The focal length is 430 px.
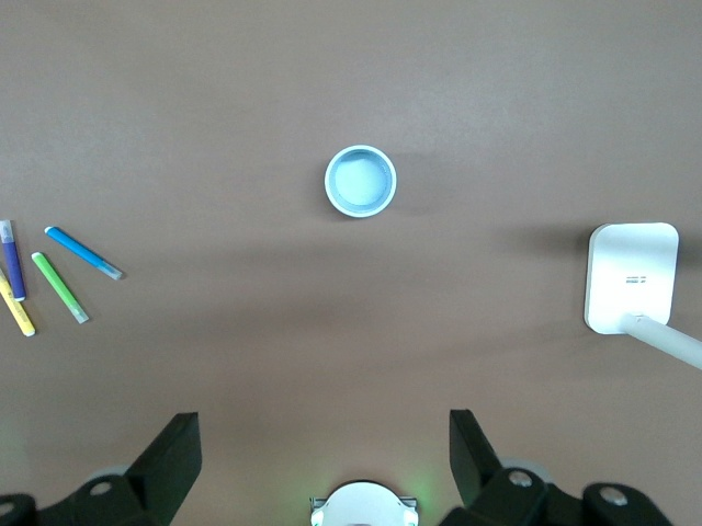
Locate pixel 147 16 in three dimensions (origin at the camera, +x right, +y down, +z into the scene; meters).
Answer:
(-0.292, -0.351, 0.594)

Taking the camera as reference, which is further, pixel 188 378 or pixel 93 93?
pixel 188 378

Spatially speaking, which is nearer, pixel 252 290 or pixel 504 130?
pixel 504 130

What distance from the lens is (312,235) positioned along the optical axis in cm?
64.5

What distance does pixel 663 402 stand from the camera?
670 millimetres

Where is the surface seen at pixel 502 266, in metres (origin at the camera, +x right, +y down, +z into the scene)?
(0.225, 0.003, 0.640)

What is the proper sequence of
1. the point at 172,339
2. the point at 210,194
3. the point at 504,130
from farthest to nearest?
the point at 172,339, the point at 210,194, the point at 504,130

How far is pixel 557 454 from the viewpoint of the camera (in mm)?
700

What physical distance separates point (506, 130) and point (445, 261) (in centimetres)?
20.5

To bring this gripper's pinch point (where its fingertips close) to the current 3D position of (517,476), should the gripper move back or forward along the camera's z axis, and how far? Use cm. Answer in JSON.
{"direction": "back", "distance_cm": 5.9}

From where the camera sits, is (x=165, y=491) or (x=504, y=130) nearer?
(x=165, y=491)

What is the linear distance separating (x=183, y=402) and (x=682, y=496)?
84.9 centimetres

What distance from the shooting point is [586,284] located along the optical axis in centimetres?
63.8

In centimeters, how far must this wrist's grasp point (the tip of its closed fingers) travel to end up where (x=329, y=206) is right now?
49.4

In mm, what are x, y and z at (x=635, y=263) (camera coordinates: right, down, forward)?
(412, -2, 614)

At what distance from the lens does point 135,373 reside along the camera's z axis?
710 millimetres

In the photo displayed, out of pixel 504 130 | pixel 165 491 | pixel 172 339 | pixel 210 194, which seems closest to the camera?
pixel 165 491

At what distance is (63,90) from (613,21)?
2.568 feet

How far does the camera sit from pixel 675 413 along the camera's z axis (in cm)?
67.3

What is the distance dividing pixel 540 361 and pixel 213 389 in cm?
53.5

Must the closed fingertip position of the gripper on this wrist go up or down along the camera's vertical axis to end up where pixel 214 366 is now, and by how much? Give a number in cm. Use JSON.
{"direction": "down", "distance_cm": 10.9}

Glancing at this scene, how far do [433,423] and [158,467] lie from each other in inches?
25.43

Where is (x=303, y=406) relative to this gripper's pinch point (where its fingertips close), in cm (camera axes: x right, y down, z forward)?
(-7.3, 17.6, 54.2)

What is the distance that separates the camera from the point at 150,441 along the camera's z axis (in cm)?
73.6

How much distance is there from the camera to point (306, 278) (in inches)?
25.98

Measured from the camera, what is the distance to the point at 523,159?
0.606 metres

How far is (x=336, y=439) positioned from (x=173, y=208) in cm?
46.0
